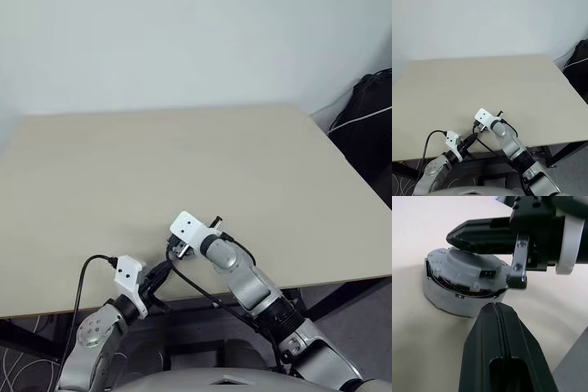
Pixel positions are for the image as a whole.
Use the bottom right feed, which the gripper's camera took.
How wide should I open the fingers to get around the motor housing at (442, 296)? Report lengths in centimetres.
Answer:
7.7 cm
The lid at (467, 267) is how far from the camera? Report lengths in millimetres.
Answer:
147 mm
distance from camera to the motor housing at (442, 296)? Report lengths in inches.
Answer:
5.8 in
